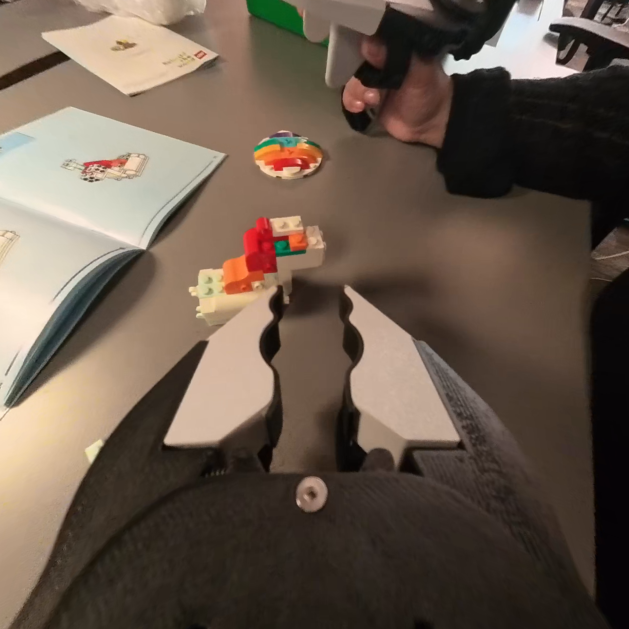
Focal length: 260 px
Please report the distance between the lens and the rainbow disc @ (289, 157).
24.6 centimetres
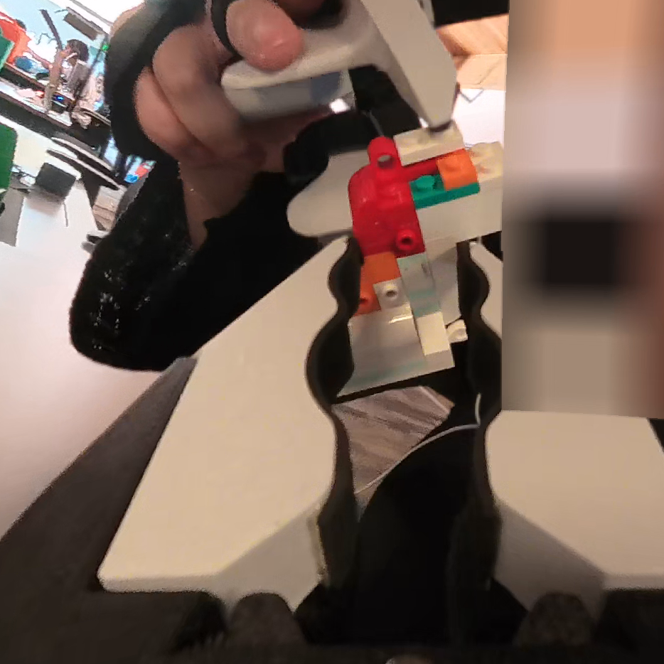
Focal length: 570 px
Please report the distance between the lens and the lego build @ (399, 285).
14.6 centimetres
